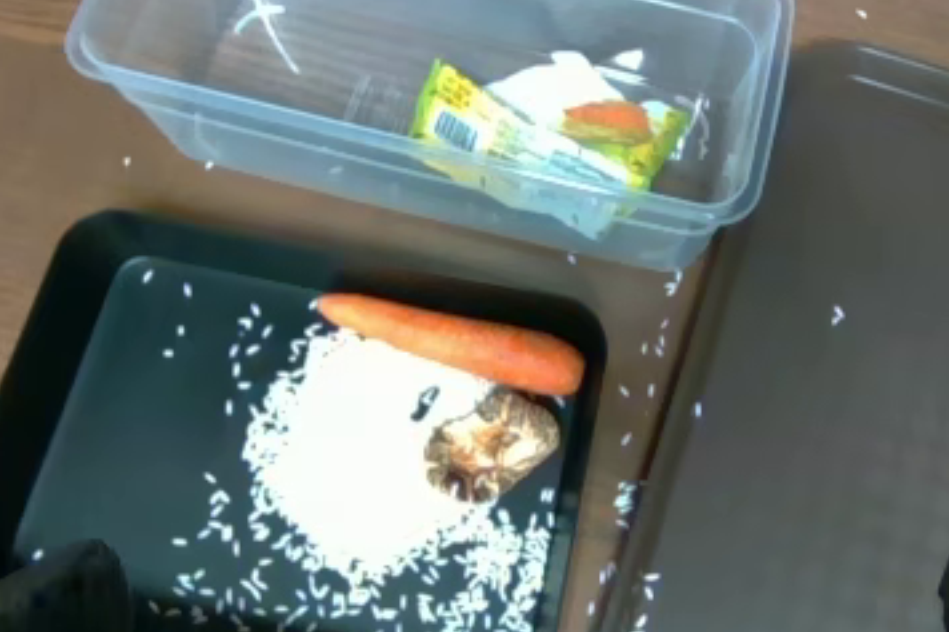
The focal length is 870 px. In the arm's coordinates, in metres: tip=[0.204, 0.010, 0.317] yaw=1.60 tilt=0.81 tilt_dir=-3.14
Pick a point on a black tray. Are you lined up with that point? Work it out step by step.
Black tray: pixel (105, 436)
Spot straight below the gripper: (517, 594)
Error right in the image ≈ -0.203 m
Error up in the image ≈ 0.070 m
Image right, in the arm's axes = (cos(yaw), sin(yaw)) = (cos(1.60), sin(1.60)) = (-0.029, 1.000)
Image up, in the arm's axes = (-sin(yaw), cos(yaw)) = (-1.000, -0.029)
Move = error right × image right + error up × image up = -0.203 × (-0.029, 1.000) + 0.070 × (-1.000, -0.029) = (-0.064, -0.205) m
Goal = tip + move = (0.204, 0.010) + (-0.064, -0.205) = (0.140, -0.195) m
Distance to move = √((-0.064)² + (-0.205)²) = 0.215 m
Lined up (within 0.02 m)? 0.215 ≥ 0.02, so no
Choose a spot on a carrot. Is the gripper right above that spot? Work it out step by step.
Carrot: pixel (515, 356)
Spot straight below the gripper: (517, 594)
Error right in the image ≈ -0.003 m
Error up in the image ≈ 0.106 m
Image right, in the arm's axes = (cos(yaw), sin(yaw)) = (cos(1.60), sin(1.60)) = (-0.029, 1.000)
Image up, in the arm's axes = (-sin(yaw), cos(yaw)) = (-1.000, -0.029)
Move = error right × image right + error up × image up = -0.003 × (-0.029, 1.000) + 0.106 × (-1.000, -0.029) = (-0.106, -0.006) m
Goal = tip + move = (0.204, 0.010) + (-0.106, -0.006) = (0.098, 0.004) m
Distance to move = √((-0.106)² + (-0.006)²) = 0.106 m
Lined up (within 0.02 m)? 0.106 ≥ 0.02, so no
